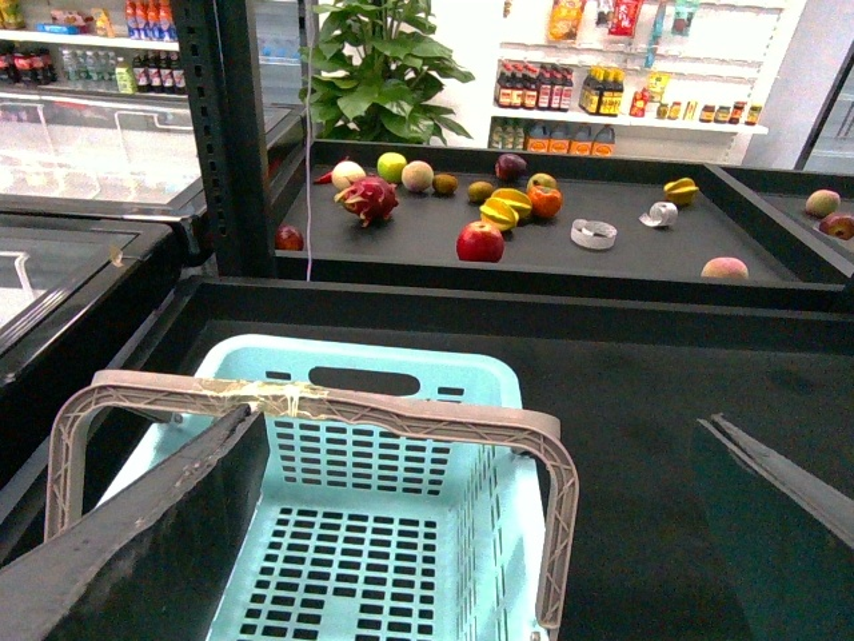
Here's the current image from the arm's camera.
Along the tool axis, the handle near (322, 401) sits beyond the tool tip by 143 mm.
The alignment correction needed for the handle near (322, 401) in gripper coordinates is 64 mm left and 105 mm down.
